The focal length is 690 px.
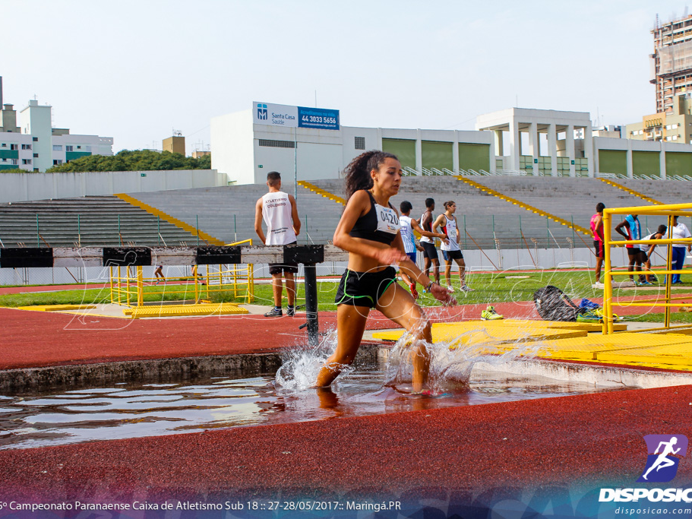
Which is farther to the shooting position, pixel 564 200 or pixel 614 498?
pixel 564 200

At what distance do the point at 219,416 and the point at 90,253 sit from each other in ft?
6.63

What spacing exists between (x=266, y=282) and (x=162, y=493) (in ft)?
68.8

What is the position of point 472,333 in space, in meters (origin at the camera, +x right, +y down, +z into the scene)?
(1.13, 0.67, 6.20)

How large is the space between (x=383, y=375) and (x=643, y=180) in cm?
6331

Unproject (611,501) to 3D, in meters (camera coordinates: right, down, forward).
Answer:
(0.86, 0.79, 2.23)

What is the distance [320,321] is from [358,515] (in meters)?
7.50

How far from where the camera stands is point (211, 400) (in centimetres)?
462

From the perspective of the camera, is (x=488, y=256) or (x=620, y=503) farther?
(x=488, y=256)

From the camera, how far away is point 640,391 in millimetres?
3861

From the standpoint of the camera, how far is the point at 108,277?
76.5 feet

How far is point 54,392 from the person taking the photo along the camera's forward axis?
501 centimetres

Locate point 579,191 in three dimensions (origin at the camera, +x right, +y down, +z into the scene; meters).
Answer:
(18.64, -5.40, 54.98)

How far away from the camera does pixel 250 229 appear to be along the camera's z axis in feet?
115

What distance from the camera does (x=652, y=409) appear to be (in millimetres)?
3419

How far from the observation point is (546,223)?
136 ft

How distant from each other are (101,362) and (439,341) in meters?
2.83

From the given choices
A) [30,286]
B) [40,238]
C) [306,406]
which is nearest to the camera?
[306,406]

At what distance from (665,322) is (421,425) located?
15.9 ft

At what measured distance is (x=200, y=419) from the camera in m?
3.97

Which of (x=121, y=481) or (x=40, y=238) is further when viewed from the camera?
(x=40, y=238)

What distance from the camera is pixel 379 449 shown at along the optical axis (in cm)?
278

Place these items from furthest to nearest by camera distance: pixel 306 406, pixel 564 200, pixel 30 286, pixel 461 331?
pixel 564 200 > pixel 30 286 > pixel 461 331 > pixel 306 406
